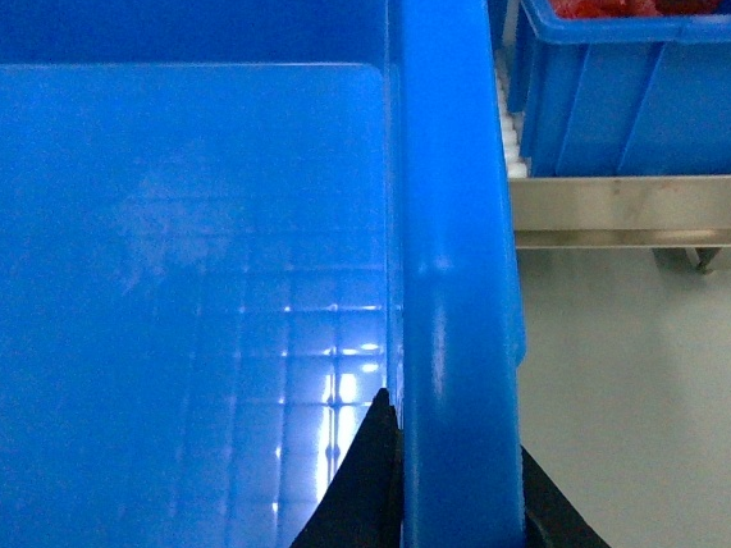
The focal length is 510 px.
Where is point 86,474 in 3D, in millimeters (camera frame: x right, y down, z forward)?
(-119, 86, 222)

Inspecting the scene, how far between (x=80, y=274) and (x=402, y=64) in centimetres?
22.3

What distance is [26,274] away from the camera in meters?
0.26

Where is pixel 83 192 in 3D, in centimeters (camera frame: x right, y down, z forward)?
(-14.6, -4.2, 27.3)

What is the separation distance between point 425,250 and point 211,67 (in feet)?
0.89

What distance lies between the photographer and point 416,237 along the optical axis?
0.08 meters

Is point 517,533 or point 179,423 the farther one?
point 179,423

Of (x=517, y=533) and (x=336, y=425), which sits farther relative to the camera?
(x=336, y=425)

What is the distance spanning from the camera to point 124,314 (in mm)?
249

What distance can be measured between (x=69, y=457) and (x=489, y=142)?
22.9cm

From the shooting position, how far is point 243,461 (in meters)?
0.22

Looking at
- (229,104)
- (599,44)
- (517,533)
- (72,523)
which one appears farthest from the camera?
(599,44)

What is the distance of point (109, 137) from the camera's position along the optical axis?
0.936 ft

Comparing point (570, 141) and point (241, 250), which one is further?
point (570, 141)

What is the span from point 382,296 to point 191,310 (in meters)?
0.09

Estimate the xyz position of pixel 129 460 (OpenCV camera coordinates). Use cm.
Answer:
(-10.1, 8.0, 22.2)

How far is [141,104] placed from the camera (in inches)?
11.71

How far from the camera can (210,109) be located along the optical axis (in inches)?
11.46

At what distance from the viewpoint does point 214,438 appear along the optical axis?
0.736 ft

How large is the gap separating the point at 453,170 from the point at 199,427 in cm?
18.9

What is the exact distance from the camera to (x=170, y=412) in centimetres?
23.0

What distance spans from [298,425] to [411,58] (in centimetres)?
17.7

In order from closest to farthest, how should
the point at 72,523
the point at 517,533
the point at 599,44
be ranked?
the point at 517,533 → the point at 72,523 → the point at 599,44
